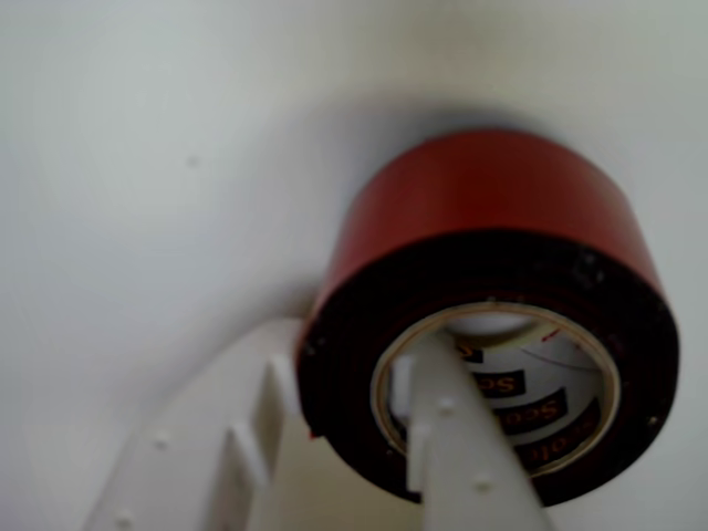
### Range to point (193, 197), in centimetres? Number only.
12.8

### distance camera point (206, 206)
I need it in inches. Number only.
5.1

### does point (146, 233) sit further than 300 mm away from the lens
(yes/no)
no

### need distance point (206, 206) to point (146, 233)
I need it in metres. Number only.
0.035

